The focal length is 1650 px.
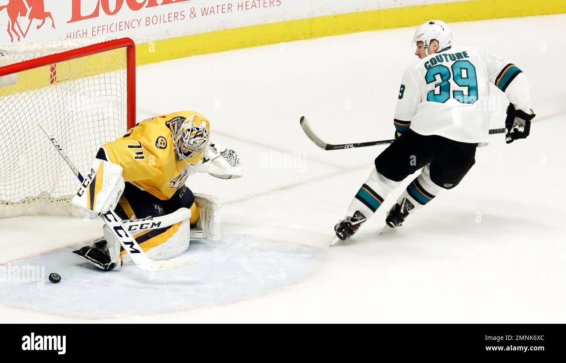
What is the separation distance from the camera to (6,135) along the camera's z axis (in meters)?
8.09

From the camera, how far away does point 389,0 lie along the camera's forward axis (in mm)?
14508

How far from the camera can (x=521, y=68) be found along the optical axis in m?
13.0

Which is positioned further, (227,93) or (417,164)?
(227,93)

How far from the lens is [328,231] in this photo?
7488 mm

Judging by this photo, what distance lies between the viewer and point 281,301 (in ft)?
19.4

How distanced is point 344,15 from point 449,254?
770 cm

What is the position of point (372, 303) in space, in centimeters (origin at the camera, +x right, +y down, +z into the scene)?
(32, 44, 591)

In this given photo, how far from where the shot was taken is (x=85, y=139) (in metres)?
8.92

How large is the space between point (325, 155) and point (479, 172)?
1023mm

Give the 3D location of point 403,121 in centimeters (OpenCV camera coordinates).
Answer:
(51, -25, 693)

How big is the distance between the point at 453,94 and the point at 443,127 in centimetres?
14

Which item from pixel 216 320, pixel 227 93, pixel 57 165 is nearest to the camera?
pixel 216 320

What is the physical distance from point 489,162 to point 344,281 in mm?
3417

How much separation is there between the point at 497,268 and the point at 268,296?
108 cm

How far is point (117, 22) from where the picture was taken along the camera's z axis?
12.1 m

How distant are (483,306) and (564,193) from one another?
2.78 m

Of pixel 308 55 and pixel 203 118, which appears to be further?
pixel 308 55

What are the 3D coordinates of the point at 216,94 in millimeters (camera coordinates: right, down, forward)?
(-485, -632, 12000)

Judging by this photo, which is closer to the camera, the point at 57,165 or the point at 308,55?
the point at 57,165

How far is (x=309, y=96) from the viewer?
12.0 meters

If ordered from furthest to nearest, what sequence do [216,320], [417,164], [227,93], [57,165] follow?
[227,93] > [57,165] > [417,164] > [216,320]

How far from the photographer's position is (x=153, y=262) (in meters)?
6.25
